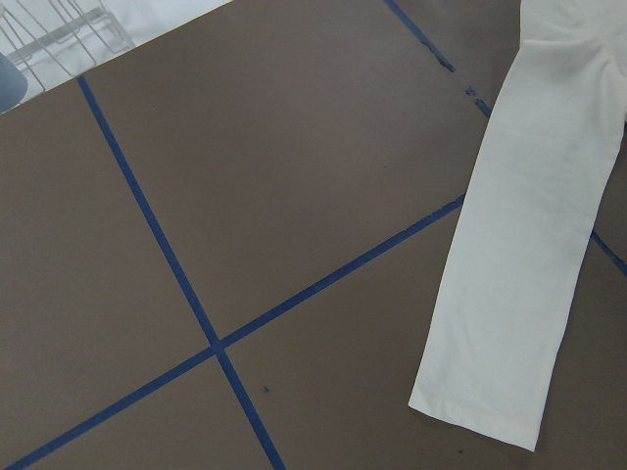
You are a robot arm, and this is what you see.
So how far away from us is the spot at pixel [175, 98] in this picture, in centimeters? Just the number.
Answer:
57.0
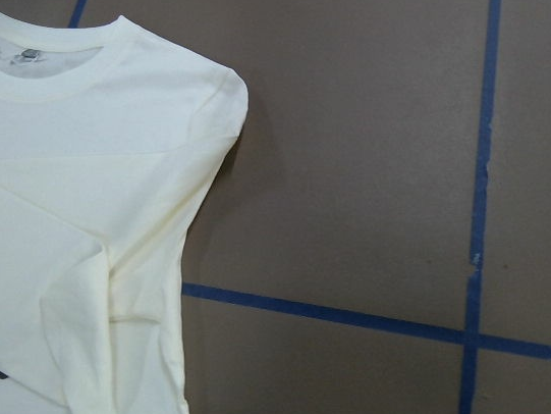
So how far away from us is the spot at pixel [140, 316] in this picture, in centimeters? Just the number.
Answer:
36.4
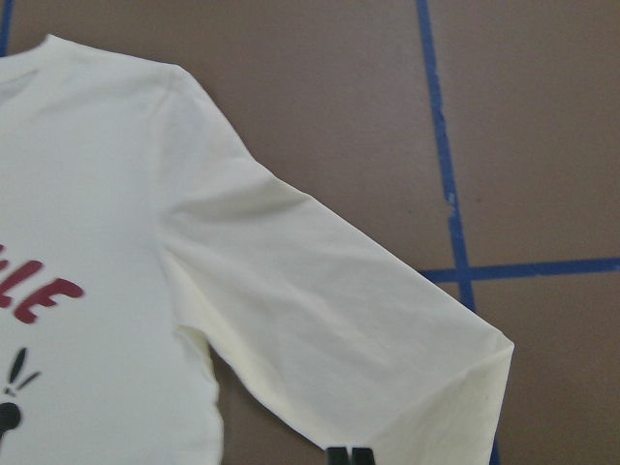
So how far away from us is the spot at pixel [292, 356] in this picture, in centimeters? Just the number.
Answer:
32.6
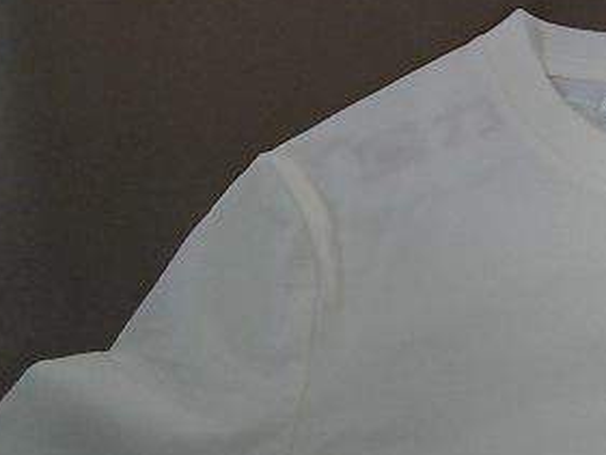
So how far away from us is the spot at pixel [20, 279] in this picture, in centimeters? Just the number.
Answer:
47.2
